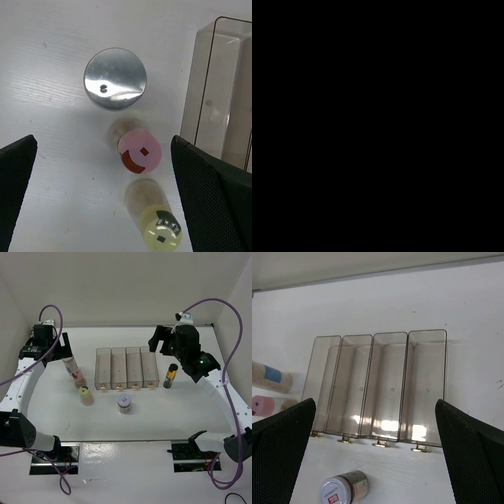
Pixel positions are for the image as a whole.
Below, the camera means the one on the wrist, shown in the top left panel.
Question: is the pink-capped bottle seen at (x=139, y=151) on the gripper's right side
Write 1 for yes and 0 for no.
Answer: 1

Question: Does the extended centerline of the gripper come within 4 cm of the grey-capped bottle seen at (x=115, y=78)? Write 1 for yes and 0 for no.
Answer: 1

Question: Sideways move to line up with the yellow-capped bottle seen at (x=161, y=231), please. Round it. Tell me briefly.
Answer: Just about 7 cm to the right.

